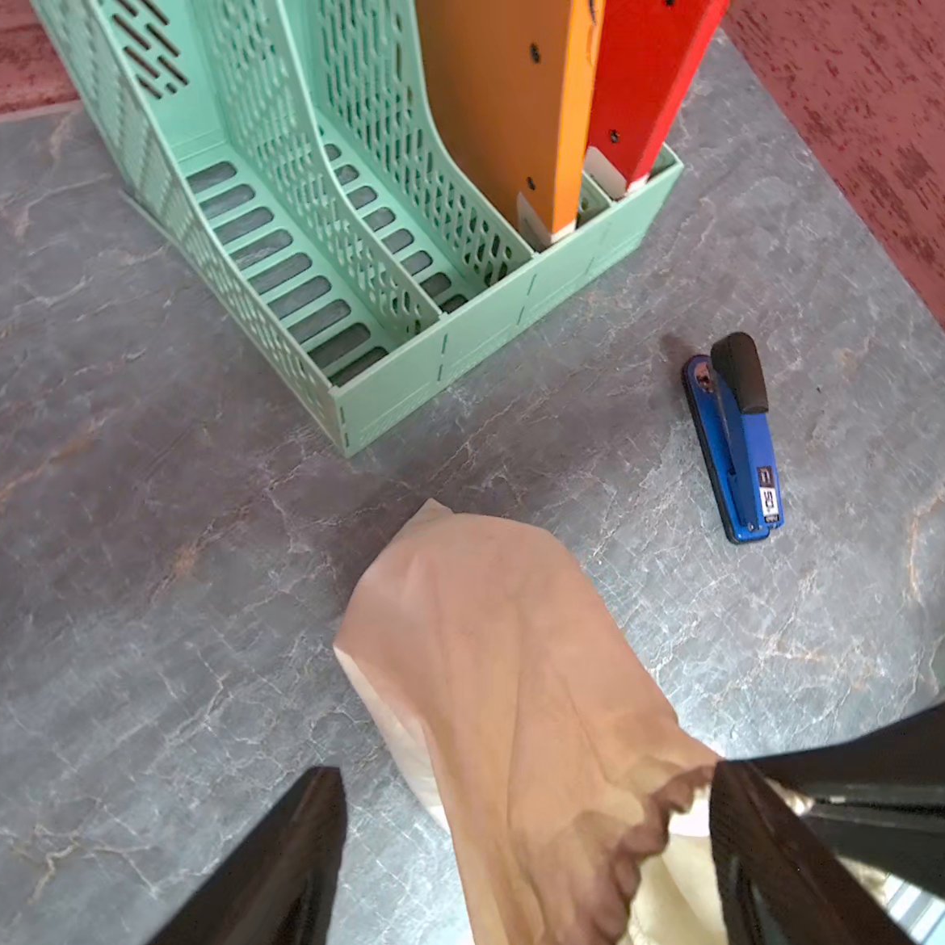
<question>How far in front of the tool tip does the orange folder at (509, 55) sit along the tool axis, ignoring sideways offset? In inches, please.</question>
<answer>about 11.3 inches</answer>
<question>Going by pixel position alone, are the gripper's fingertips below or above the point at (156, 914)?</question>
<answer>above</answer>
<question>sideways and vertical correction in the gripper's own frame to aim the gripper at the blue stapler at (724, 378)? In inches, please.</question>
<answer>right: 6.2 inches, then down: 1.5 inches</answer>
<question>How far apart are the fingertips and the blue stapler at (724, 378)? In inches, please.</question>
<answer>about 15.5 inches</answer>
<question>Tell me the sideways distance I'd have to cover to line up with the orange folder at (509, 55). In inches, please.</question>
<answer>left: 0.4 inches</answer>
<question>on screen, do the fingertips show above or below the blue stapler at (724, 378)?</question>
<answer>below</answer>
